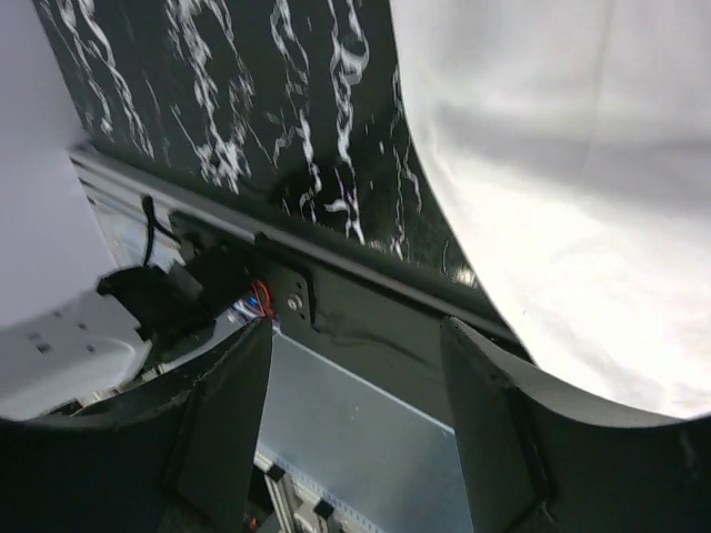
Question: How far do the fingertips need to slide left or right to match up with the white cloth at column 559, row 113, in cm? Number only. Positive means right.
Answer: +9.8

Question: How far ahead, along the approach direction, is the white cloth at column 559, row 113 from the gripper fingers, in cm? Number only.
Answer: 11.0

